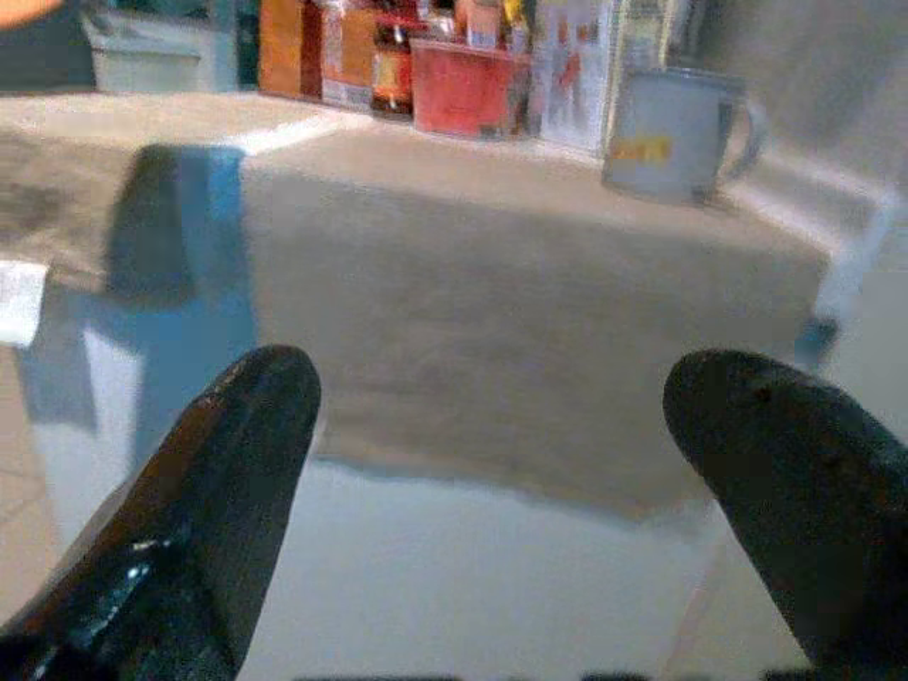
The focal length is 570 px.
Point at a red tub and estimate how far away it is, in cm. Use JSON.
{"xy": [461, 85], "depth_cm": 51.2}
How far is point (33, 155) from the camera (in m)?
0.315
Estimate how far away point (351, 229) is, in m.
0.306
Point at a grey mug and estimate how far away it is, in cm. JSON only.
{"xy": [673, 129], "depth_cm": 33.6}
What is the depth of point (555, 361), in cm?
31.8
